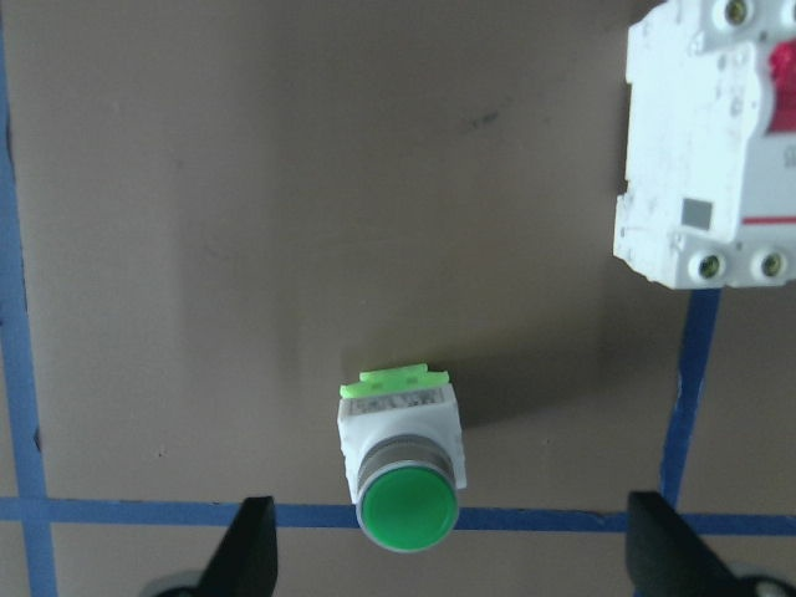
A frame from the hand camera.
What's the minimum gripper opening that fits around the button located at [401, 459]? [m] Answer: 0.04m
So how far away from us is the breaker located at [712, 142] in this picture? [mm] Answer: It's about 146mm away.
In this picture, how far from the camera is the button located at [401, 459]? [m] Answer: The depth is 0.15m.
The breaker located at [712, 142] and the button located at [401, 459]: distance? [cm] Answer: Somewhere around 11cm.
